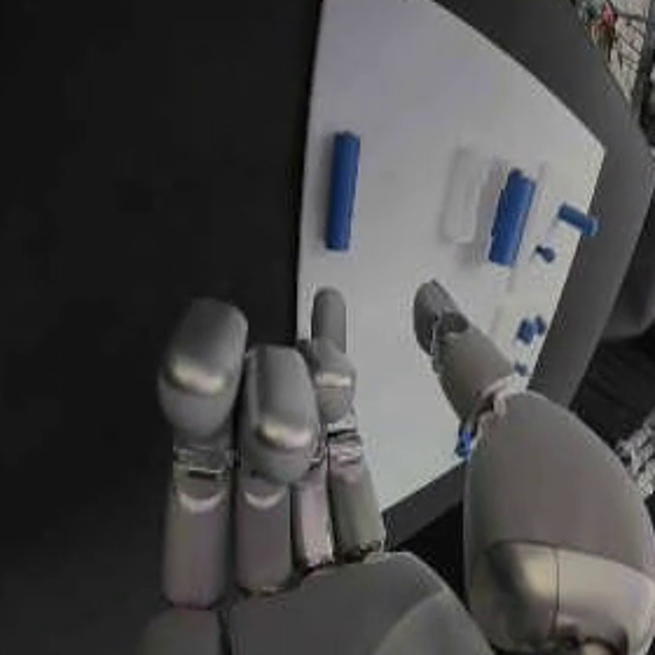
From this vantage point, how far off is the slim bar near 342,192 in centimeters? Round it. 15
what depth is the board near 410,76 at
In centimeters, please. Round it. 16
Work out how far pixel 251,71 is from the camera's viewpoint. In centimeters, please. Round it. 13
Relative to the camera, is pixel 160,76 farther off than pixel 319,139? no
